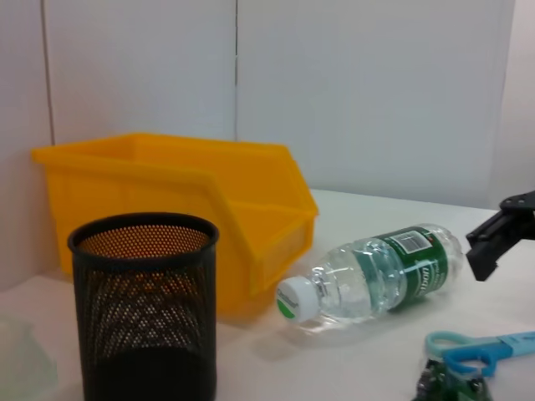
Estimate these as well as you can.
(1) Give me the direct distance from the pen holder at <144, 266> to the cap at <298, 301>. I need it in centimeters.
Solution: My estimate is 14.1 centimeters.
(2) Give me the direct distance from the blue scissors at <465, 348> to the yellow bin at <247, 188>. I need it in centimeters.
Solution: My estimate is 24.4 centimeters.
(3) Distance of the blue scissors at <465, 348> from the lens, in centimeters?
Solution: 35.3 centimeters, roughly.
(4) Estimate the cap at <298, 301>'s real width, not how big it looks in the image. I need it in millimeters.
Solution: Roughly 31 millimeters.
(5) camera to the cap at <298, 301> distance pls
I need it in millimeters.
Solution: Depth: 360 millimeters.
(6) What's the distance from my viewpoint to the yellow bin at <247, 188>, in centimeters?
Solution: The depth is 50.4 centimeters.
